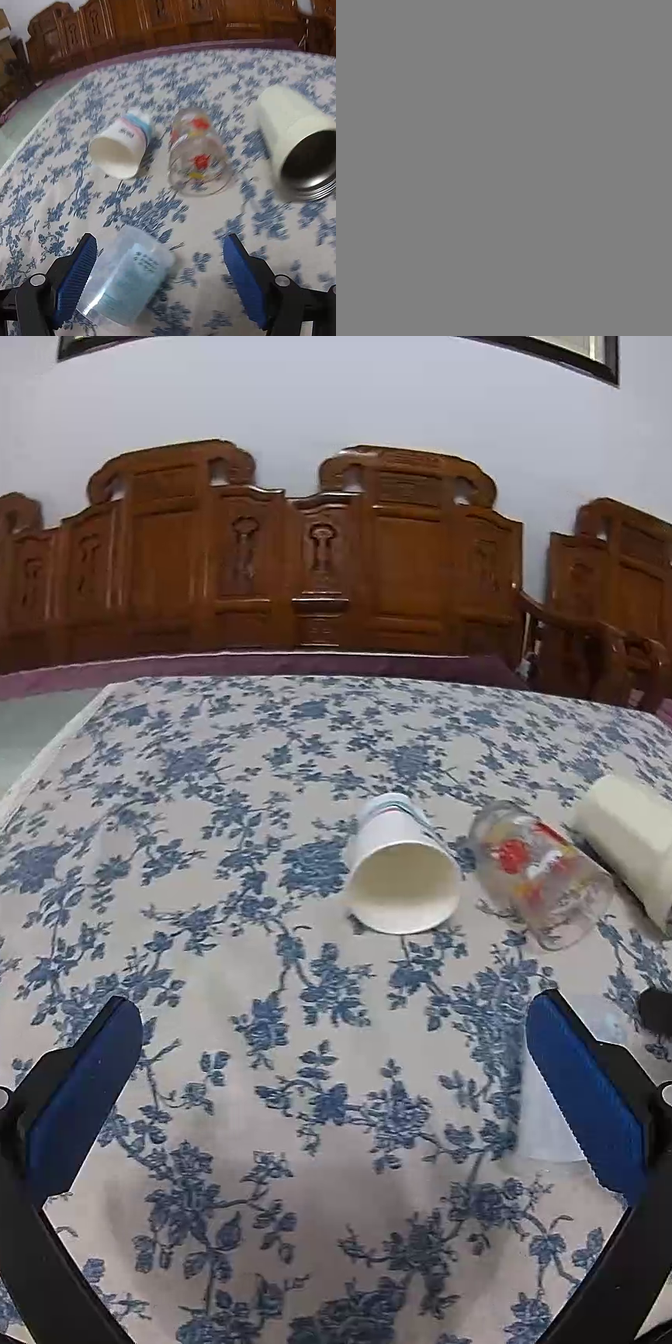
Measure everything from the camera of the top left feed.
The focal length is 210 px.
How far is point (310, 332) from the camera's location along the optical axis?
10.7cm

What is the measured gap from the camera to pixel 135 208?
0.801 feet

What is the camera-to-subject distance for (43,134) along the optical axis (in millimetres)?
465

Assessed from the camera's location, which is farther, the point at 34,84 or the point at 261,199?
the point at 34,84

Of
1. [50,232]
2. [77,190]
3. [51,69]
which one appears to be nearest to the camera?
[50,232]

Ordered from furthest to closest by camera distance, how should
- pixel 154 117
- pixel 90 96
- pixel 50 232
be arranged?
pixel 90 96 → pixel 154 117 → pixel 50 232

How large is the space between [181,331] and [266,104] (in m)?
0.25

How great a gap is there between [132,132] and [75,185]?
12.4cm

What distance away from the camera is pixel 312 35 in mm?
665

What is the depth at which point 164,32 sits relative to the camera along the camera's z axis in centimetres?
113.8

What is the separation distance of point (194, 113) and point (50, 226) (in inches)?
9.50

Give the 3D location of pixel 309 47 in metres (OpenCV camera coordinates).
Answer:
(0.673, -0.584, 0.729)

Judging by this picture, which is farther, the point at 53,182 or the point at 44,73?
the point at 44,73

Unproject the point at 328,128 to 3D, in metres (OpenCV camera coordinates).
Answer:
(0.133, -0.035, 0.138)

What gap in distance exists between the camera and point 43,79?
157.6 cm

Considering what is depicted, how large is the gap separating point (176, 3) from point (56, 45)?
1.03 meters

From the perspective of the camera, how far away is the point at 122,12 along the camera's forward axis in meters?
1.11

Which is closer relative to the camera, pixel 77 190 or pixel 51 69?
pixel 77 190

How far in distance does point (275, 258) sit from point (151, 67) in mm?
583

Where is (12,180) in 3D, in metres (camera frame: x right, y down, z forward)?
(-0.326, 0.021, 0.361)

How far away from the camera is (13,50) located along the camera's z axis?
143.5cm

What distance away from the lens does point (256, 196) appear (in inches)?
8.56

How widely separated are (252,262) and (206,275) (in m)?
0.10
